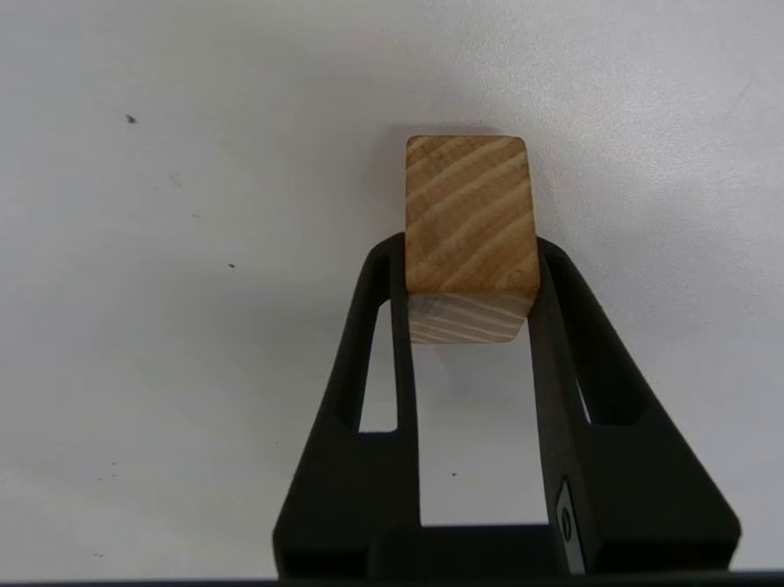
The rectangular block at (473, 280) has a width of 24 millimeters.
